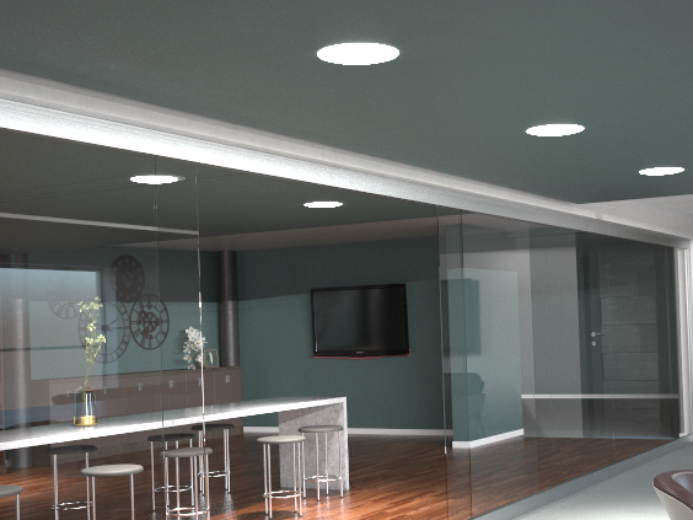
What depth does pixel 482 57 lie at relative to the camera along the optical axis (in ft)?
11.1

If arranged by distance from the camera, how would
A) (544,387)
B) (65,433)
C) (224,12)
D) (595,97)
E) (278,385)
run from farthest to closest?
1. (278,385)
2. (544,387)
3. (595,97)
4. (65,433)
5. (224,12)

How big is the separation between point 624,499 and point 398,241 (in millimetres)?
5711

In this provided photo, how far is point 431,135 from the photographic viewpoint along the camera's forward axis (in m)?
4.75

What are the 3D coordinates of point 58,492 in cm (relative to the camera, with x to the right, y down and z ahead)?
(-95, 77, 367)

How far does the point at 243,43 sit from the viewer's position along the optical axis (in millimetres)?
3194

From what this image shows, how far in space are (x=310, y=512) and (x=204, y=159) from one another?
140 inches

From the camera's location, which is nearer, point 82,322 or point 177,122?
point 82,322

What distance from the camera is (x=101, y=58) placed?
3340mm

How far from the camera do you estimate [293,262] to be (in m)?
13.2

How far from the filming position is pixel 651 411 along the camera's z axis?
919 centimetres

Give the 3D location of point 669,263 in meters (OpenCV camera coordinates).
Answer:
(2.98, 0.03, 9.87)

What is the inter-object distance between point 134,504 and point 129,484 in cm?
8

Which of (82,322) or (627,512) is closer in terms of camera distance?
(82,322)

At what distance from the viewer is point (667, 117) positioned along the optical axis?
4.42m

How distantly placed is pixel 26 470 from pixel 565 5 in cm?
220

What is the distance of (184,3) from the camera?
2802 mm

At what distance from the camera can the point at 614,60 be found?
3453 mm

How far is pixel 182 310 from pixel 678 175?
327 cm

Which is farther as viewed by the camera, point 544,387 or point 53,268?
point 544,387

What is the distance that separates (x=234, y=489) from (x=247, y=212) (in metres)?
2.30

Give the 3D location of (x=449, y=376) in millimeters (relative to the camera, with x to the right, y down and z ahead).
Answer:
(576, 656, 6075)

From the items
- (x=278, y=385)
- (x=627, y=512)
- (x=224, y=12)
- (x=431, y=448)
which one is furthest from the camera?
(x=278, y=385)
